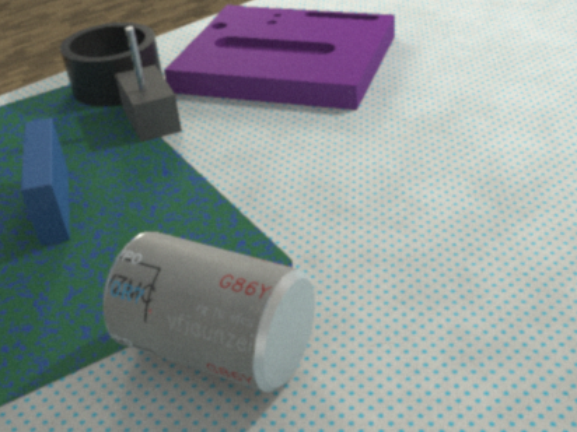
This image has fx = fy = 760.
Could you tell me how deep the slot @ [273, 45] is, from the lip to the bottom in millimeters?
10
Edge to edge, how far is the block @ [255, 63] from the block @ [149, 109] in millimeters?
15
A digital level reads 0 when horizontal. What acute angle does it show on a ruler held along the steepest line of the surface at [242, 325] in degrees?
46
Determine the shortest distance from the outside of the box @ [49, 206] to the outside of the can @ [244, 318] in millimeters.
117
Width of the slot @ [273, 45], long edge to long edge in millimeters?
29
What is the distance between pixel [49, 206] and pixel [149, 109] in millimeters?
160
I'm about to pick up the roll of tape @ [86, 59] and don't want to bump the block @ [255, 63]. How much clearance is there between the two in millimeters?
13
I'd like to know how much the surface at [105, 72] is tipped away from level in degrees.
90
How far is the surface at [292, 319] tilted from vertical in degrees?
0
